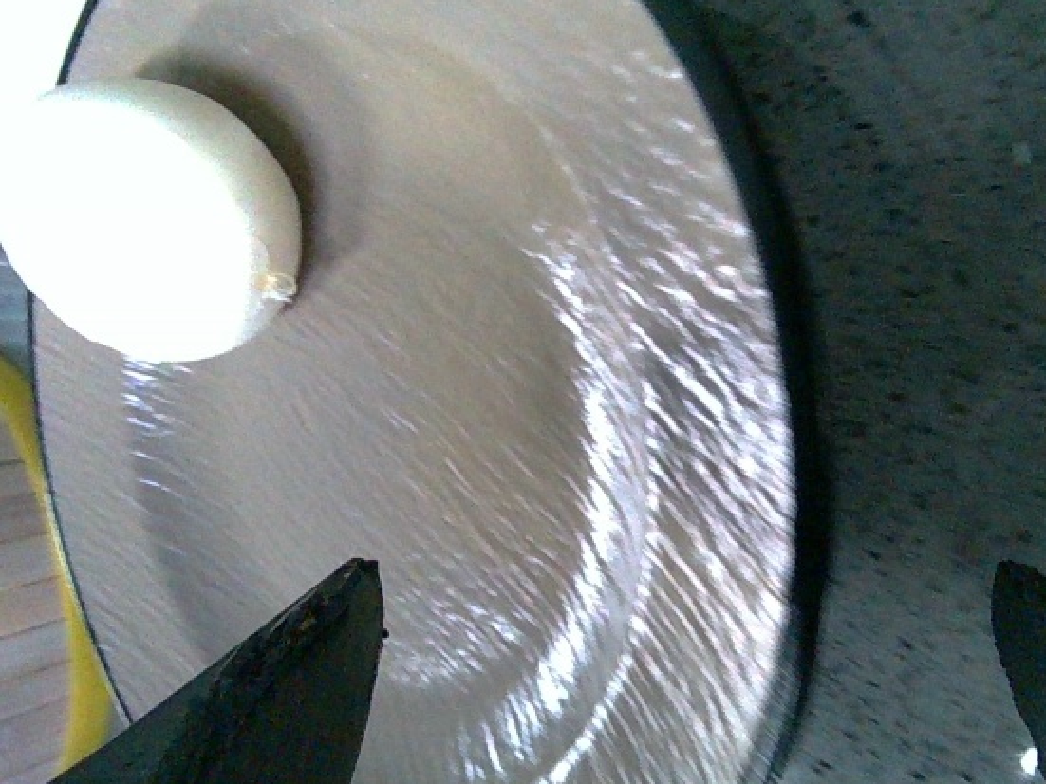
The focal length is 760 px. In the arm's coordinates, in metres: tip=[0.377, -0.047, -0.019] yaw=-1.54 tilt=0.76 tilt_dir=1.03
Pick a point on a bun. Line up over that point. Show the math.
Bun: at (150, 215)
Spot straight below the gripper: (698, 569)
Offset right in the picture ≈ -0.114 m
Offset up in the picture ≈ 0.053 m
Picture right, in the arm's axes = (cos(yaw), sin(yaw)) = (cos(-1.54), sin(-1.54)) = (0.031, -1.000)
Picture up, in the arm's axes = (-sin(yaw), cos(yaw)) = (1.000, 0.031)
Move = offset right × picture right + offset up × picture up = -0.114 × (0.031, -1.000) + 0.053 × (1.000, 0.031) = (0.049, 0.116) m
New position = tip + move = (0.377, -0.047) + (0.049, 0.116) = (0.426, 0.069) m
Length of the move = √(0.049² + 0.116²) = 0.126 m
Lined up before moving (within 0.02 m)? 0.126 ≥ 0.02, so no
